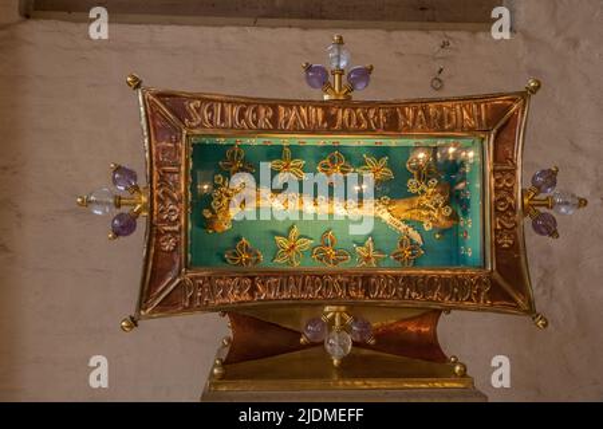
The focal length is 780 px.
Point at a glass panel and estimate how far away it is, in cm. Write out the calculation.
Pixel: (337, 201)
Opposite edges: (192, 201), (479, 201)
Size in the image = 479 - 192 = 287 px
Actual size ~ 40.0 cm
Distance from the camera = focal length * actual size / size in the image = 780 * 40.0 / 287 = 108.7 cm
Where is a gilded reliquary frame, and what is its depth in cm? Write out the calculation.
Pixel: (332, 283)
Opposite edges: (150, 200), (520, 205)
Size in the image = sqrt((520 - 150)**2 + (205 - 200)**2) = 370 px
Actual size ~ 50.4 cm
Distance from the camera = focal length * actual size / size in the image = 780 * 50.4 / 370 = 106.2 cm
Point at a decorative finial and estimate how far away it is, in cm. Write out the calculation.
Pixel: (118, 201)
Opposite edges: (114, 239), (122, 166)
Size in the image = sqrt((122 - 114)**2 + (239 - 166)**2) = 73 px
Actual size ~ 10.0 cm
Distance from the camera = focal length * actual size / size in the image = 780 * 10.0 / 73 = 106.8 cm
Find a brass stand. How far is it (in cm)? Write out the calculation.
Pixel: (316, 374)
Opposite edges: (217, 361), (464, 366)
Size in the image = sqrt((464 - 217)**2 + (366 - 361)**2) = 247 px
Actual size ~ 34.7 cm
Distance from the camera = focal length * actual size / size in the image = 780 * 34.7 / 247 = 109.6 cm
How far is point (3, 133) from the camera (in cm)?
139.6
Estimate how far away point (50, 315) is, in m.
1.38
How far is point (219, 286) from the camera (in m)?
1.05
